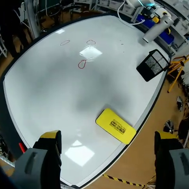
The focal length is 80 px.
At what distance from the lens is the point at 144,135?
929 millimetres

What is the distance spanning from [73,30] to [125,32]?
11.54 inches

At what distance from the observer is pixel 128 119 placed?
0.735ft

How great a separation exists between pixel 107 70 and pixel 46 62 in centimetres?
23.1

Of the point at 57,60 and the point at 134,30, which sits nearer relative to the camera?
the point at 57,60

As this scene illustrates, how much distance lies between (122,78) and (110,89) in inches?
2.46

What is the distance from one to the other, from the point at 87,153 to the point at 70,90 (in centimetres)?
18.6

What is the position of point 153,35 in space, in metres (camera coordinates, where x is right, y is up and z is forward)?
(0.245, 0.274, 0.230)

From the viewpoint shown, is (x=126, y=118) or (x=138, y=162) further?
(x=138, y=162)

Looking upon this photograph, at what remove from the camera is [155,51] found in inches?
8.20

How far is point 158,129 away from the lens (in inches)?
37.83

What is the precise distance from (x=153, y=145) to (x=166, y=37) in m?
1.99

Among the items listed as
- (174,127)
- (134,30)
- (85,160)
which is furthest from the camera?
(174,127)

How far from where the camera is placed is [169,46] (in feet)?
2.96

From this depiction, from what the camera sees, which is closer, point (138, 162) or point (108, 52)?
point (108, 52)

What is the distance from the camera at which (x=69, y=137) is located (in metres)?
0.20

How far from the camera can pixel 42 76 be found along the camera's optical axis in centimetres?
24.4

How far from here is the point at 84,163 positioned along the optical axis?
0.579 ft

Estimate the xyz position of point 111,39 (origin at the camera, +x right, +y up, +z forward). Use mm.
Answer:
(70, 263, 324)

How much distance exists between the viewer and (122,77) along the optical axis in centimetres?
26.4

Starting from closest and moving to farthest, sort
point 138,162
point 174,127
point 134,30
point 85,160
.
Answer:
point 85,160 < point 134,30 < point 138,162 < point 174,127

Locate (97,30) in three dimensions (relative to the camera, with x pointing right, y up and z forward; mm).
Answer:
(-2, 333, 340)

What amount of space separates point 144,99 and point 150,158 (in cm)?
135.0
